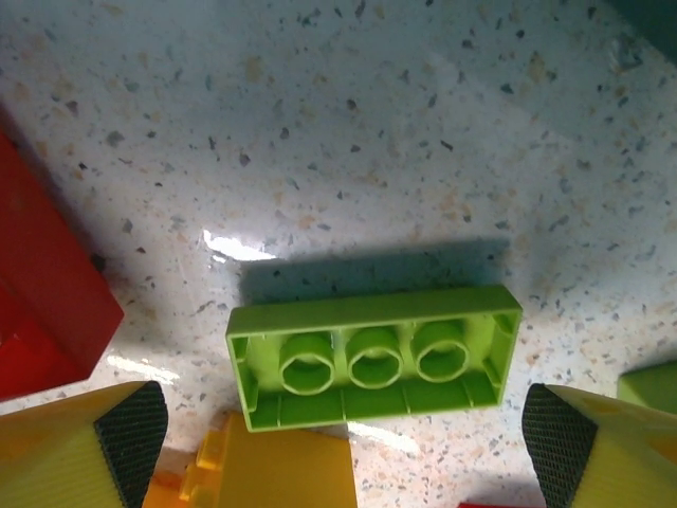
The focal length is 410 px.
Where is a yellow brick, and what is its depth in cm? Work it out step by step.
Position in the image: (280, 466)
Endpoints: (196, 460), (351, 460)
Size in pixels = 351 − 196 = 155 px
True size ≈ 4.4 cm
Depth = focal length × true size ÷ size in pixels = 410 × 4.4 ÷ 155 = 11.6 cm
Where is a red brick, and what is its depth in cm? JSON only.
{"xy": [42, 307], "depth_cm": 7.0}
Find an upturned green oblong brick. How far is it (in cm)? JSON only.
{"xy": [376, 365], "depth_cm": 10.0}
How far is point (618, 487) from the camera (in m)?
0.063
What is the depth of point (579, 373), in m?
0.121
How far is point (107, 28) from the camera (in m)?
0.068
